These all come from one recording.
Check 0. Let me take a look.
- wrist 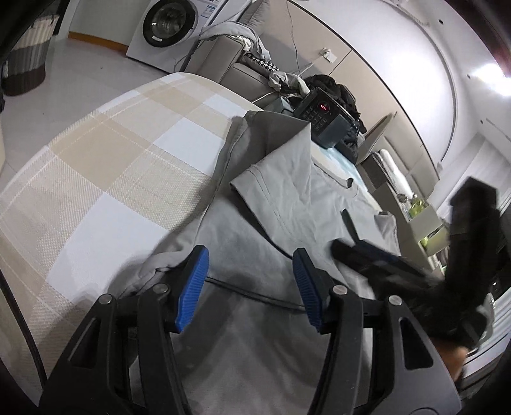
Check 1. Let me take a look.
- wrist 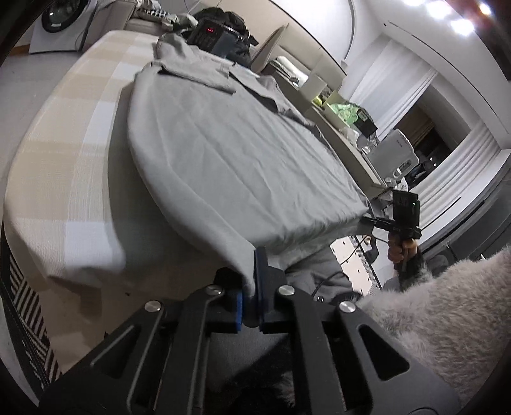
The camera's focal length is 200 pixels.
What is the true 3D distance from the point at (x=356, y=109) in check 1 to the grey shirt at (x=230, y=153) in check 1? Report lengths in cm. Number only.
77.2

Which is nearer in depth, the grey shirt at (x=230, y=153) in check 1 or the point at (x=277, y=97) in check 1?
grey shirt at (x=230, y=153) in check 1

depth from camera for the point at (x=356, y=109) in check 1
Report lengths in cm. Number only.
71.5

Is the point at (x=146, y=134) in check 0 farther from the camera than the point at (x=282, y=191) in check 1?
Nope.

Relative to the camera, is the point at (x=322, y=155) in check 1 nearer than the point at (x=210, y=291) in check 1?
Nope.

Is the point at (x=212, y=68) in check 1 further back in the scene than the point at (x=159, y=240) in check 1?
Yep.

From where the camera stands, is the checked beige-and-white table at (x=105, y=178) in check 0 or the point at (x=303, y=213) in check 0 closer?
checked beige-and-white table at (x=105, y=178) in check 0

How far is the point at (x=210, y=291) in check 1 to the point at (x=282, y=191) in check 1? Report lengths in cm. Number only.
19.8

